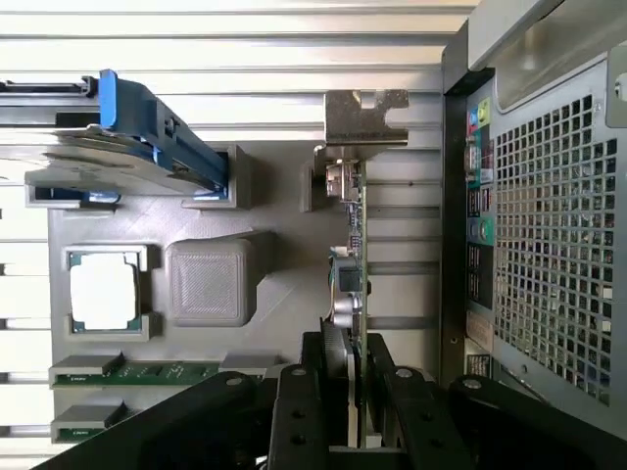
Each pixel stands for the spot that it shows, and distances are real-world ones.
The distance of pixel (463, 222) from pixel (298, 160) is about 0.119 m.
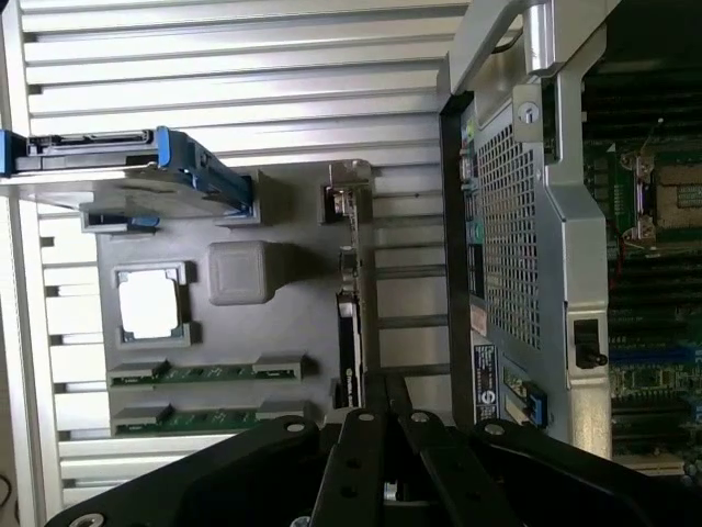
The distance of pixel (196, 253) from pixel (658, 110) is about 0.359 m.
